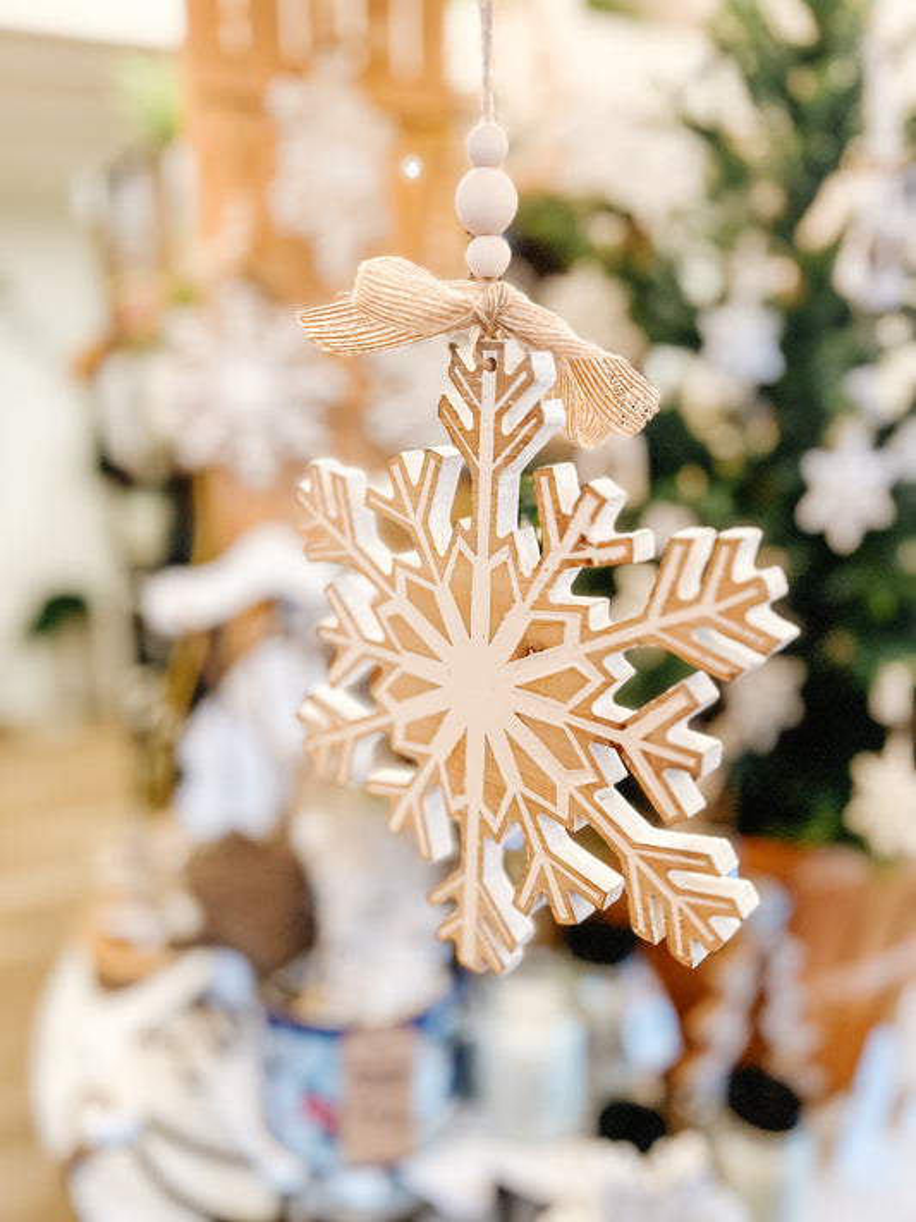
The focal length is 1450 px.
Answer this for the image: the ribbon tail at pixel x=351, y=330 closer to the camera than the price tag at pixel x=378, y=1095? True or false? true
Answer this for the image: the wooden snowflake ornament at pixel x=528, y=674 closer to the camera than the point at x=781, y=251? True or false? true
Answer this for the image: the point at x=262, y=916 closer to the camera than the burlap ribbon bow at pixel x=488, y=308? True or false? false
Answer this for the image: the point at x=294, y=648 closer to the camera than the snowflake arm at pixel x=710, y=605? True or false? false
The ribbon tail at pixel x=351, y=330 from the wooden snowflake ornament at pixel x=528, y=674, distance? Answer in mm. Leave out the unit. 80
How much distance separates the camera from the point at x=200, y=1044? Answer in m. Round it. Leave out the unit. 0.74
